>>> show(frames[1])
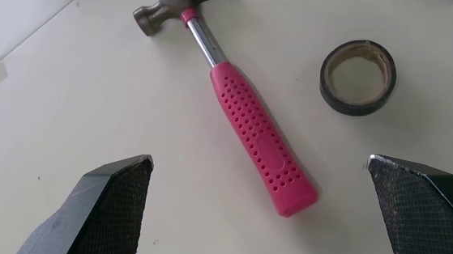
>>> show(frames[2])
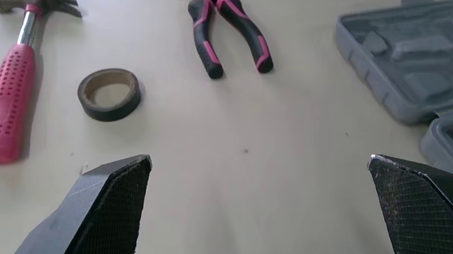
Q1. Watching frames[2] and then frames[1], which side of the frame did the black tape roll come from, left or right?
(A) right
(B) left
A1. B

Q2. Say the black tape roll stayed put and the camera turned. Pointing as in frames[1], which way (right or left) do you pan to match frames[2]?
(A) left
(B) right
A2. B

